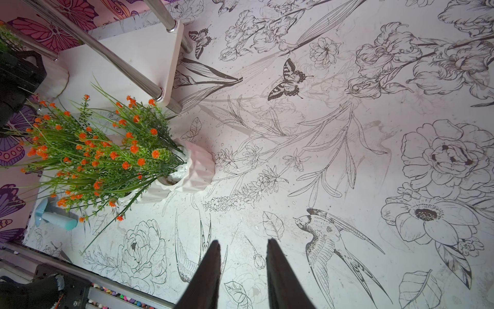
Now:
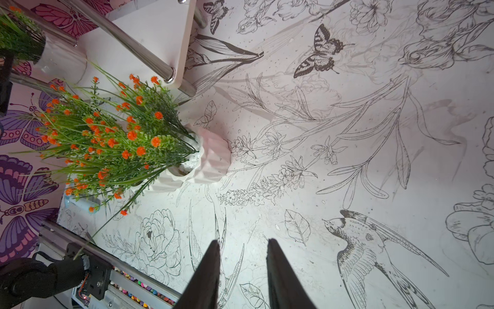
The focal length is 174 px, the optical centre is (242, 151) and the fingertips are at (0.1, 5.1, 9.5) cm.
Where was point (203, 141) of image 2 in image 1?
[191, 153]
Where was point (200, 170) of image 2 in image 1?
[188, 179]
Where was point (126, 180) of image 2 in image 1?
[120, 189]
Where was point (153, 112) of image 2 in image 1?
[149, 129]
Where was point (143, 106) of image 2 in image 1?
[140, 123]
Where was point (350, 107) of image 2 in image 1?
[311, 125]
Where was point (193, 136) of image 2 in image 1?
[181, 149]
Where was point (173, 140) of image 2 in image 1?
[168, 152]
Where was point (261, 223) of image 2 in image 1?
[242, 225]
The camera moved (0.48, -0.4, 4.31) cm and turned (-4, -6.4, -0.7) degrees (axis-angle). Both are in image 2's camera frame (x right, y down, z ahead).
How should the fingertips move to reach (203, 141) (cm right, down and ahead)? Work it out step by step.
Match in image 1: (191, 153)
Lens distortion: small
Without the rotation = (191, 153) rotated by (4, 6.4, 0.7) degrees = (212, 140)
Disparity in x = 212 - 203 = 9 px, too small to triangulate
Estimated depth: about 25.5 cm
Right of the camera = (x - centre x) * depth / focal length = (203 - 242) * 25.5 / 174 = -5.7 cm
Down from the camera = (y - centre y) * depth / focal length = (141 - 151) * 25.5 / 174 = -1.5 cm
Offset = (right, down, depth) - fingertips = (-5.7, -1.5, 25.5) - (0.1, 5.1, 9.5) = (-5.8, -6.6, 16.0) cm
If I closed now, would that point be between the fingertips? no
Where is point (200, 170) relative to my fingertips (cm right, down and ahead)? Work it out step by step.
Match in image 1: (188, 179)
Lens distortion: small
Without the rotation = (188, 179) rotated by (4, 6.4, 0.7) degrees = (209, 166)
Disparity in x = 209 - 200 = 9 px, too small to triangulate
Estimated depth: about 25.9 cm
Right of the camera: about -6.2 cm
Down from the camera: about 2.6 cm
Offset = (right, down, depth) - fingertips = (-6.2, 2.6, 25.9) - (0.1, 5.1, 9.5) = (-6.3, -2.5, 16.4) cm
If I closed now, would that point be between the fingertips? no
